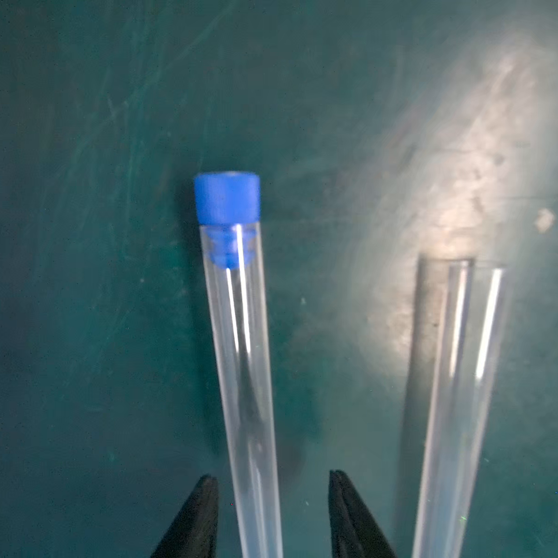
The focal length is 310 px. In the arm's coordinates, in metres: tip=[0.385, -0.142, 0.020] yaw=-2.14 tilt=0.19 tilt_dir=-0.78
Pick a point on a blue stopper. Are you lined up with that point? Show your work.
Blue stopper: pixel (227, 198)
Where the gripper would land: (272, 468)
Gap right in the picture ≈ -0.010 m
Gap up in the picture ≈ 0.075 m
Picture right, in the arm's axes = (cos(yaw), sin(yaw)) = (cos(-2.14), sin(-2.14)) = (-0.539, -0.842)
Picture up, in the arm's axes = (-sin(yaw), cos(yaw)) = (0.842, -0.539)
Move = gap right × picture right + gap up × picture up = -0.010 × (-0.539, -0.842) + 0.075 × (0.842, -0.539) = (0.069, -0.032) m
New position = tip + move = (0.385, -0.142) + (0.069, -0.032) = (0.454, -0.174) m
Length of the move = √(0.069² + (-0.032)²) = 0.076 m
Lined up (within 0.02 m)? 0.076 ≥ 0.02, so no
